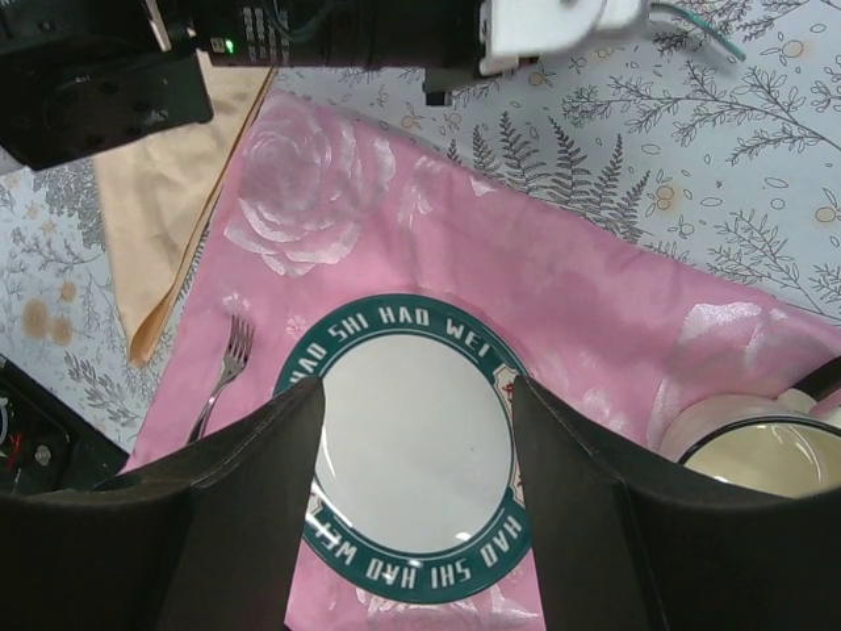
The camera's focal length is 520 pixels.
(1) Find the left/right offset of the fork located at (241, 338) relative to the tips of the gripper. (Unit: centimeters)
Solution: It comes to 14.0 cm left.
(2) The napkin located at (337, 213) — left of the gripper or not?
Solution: yep
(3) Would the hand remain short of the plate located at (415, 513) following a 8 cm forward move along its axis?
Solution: nope
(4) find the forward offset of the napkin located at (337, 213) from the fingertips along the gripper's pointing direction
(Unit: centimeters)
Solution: About 20.8 cm.
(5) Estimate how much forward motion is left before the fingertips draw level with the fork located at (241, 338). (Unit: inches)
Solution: About 6.6 in, forward only.
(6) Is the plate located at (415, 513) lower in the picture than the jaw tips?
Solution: Yep.
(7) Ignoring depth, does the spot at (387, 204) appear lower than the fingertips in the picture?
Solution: Nope.
